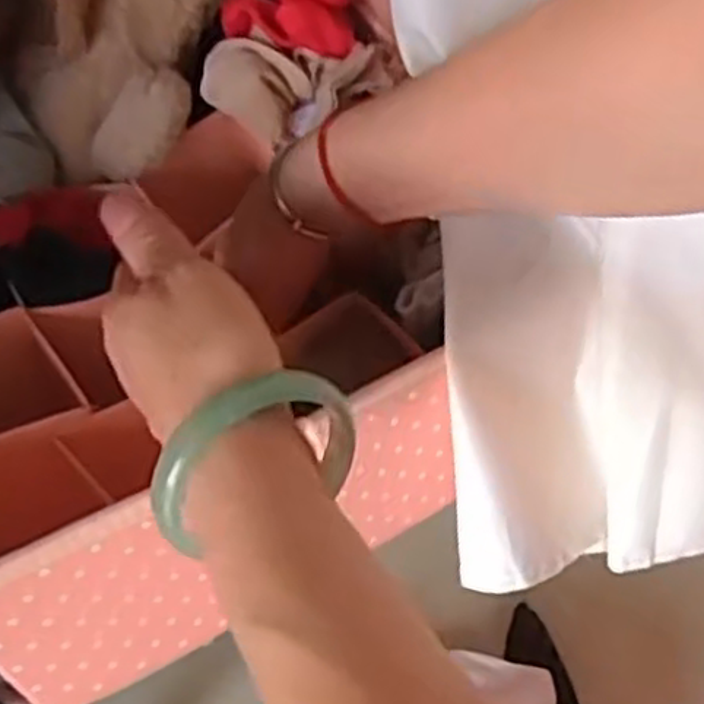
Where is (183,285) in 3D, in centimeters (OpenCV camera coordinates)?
(-5.1, -1.9, 31.3)

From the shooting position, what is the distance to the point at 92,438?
0.423m

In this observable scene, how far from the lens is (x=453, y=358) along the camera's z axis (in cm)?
39.6

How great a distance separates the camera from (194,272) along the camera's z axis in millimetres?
316

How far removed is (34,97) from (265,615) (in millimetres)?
384

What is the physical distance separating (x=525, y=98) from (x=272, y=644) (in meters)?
0.185

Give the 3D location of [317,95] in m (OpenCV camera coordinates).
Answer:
(-0.015, -0.130, 0.537)

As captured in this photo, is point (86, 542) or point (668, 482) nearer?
point (86, 542)

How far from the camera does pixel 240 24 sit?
528 millimetres

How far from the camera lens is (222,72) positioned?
1.709ft

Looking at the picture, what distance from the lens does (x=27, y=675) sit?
39.6cm

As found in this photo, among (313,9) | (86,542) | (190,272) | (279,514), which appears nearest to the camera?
(279,514)

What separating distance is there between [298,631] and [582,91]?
181mm

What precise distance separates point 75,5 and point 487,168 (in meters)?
0.270

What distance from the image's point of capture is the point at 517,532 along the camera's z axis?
1.341 feet

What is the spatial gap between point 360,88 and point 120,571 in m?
0.267

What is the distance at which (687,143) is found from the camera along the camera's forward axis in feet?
0.917

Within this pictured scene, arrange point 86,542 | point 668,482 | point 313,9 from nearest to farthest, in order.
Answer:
point 86,542 → point 668,482 → point 313,9

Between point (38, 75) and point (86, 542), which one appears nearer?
point (86, 542)

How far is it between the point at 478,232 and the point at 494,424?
0.261 ft

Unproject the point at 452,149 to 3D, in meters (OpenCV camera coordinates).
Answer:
(0.035, -0.067, 0.339)

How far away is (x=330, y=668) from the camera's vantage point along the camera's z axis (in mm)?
220

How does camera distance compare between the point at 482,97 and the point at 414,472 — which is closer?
the point at 482,97
